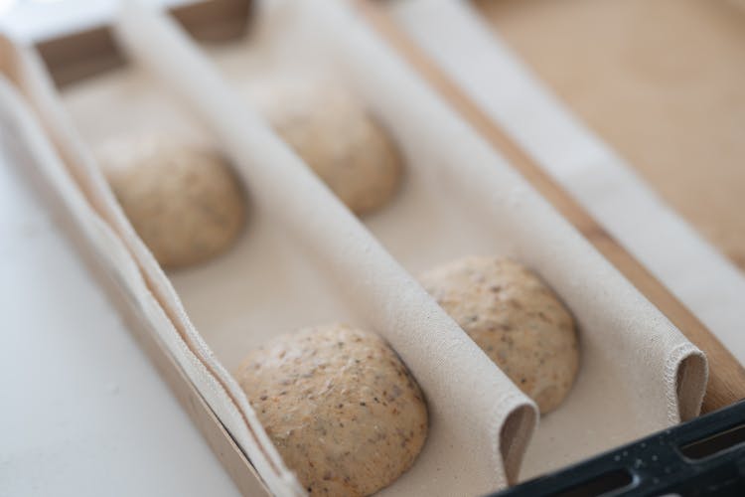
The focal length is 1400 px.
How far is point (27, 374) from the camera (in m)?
0.826
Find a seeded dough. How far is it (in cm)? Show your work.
Pixel: (512, 322)
Edge pixels: (450, 262), (571, 384)
Size in the image = √((571 - 450)² + (384 - 262)²) = 172 px
Actual size ≈ 9.5 cm
Depth = focal length × actual size / size in the image = 1400 × 9.5 / 172 = 77.3 cm
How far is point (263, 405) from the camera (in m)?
0.738
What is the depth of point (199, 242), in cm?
87.0
